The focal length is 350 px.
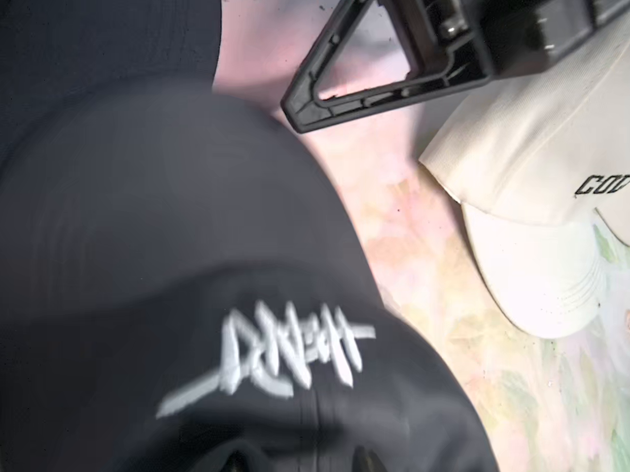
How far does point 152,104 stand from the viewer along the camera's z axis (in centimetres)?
14.9

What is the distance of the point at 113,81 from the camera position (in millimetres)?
143

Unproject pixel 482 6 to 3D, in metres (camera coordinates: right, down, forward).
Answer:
(0.056, -0.072, 0.126)

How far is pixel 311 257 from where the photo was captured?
0.164 m

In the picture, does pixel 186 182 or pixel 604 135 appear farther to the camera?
pixel 604 135

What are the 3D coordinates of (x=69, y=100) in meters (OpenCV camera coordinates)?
(-0.098, -0.050, 0.136)

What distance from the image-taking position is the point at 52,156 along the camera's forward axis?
0.425 ft

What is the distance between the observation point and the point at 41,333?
4.34 inches

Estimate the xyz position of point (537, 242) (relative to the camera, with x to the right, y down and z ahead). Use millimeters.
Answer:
(174, 6, 281)

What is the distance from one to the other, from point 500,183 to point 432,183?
0.132ft

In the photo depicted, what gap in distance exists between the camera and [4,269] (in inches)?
4.50

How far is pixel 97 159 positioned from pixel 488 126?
0.208 metres

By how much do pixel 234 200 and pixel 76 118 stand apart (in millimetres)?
68

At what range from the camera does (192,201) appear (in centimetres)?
14.5

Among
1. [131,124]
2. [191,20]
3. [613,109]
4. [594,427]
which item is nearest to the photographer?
[131,124]

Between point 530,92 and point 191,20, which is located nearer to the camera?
point 191,20

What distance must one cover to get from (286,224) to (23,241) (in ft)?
0.335

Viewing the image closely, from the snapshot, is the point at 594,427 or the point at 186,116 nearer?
the point at 186,116

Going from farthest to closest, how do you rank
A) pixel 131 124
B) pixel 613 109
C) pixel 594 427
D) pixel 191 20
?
pixel 594 427 > pixel 613 109 > pixel 191 20 > pixel 131 124

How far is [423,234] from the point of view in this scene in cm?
22.6

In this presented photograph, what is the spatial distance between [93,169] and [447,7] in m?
0.139

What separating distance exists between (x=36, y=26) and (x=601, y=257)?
1.452 feet

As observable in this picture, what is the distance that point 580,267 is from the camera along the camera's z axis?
305mm
